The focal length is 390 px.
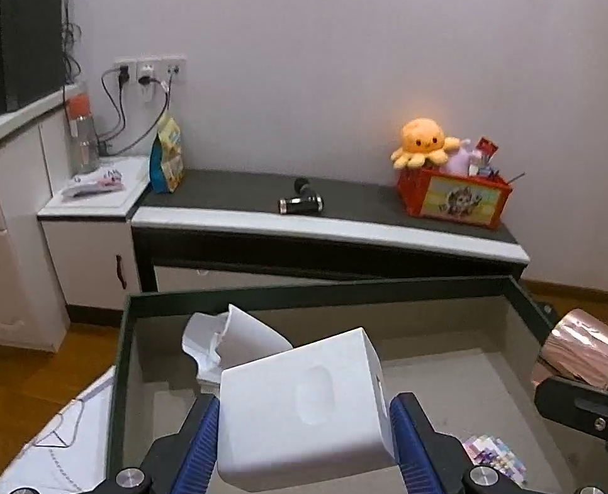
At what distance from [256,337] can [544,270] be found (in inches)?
69.89

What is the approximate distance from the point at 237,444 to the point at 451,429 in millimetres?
179

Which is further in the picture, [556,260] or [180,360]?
[556,260]

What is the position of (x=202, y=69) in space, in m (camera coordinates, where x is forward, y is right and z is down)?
(1.110, -0.312, -0.569)

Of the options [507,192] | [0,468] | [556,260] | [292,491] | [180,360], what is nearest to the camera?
[292,491]

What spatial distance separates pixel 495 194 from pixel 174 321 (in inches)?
45.15

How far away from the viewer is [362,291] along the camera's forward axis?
250 millimetres

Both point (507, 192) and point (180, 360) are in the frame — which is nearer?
point (180, 360)

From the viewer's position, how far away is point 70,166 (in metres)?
1.088

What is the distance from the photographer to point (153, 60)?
1.073m

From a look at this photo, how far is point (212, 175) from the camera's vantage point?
1239 millimetres

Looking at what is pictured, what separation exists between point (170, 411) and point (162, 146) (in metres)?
0.976

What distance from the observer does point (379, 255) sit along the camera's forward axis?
103.9 cm

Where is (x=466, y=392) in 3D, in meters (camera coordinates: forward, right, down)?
(0.244, 0.116, 0.100)

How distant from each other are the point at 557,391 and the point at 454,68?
1.249m

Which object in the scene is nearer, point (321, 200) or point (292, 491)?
point (292, 491)

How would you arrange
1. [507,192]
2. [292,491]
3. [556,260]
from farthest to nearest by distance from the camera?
1. [556,260]
2. [507,192]
3. [292,491]

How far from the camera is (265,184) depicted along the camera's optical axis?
1.219 metres

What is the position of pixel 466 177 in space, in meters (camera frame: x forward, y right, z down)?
(1.092, 0.485, -0.221)

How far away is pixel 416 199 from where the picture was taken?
1.149m

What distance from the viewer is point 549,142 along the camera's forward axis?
123.6 cm

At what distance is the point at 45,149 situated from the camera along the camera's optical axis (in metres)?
0.926

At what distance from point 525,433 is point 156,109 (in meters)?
1.271
